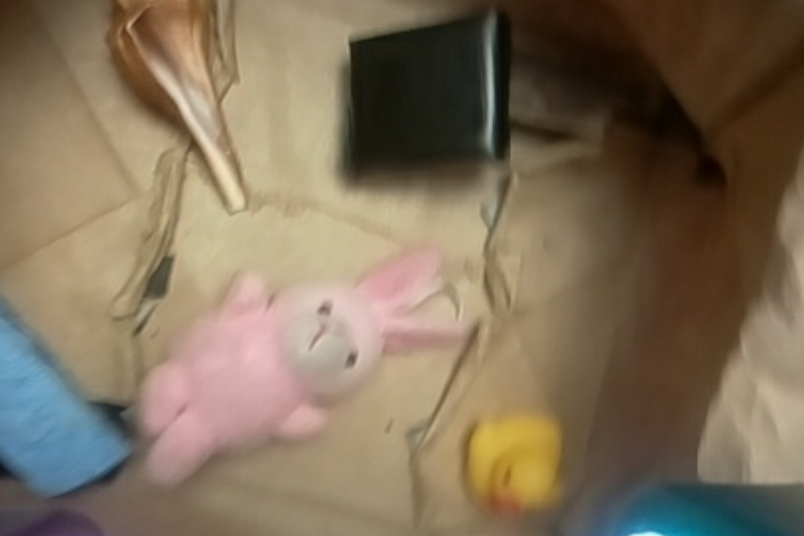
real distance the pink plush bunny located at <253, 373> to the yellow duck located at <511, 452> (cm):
9
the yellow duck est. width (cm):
3
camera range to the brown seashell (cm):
18
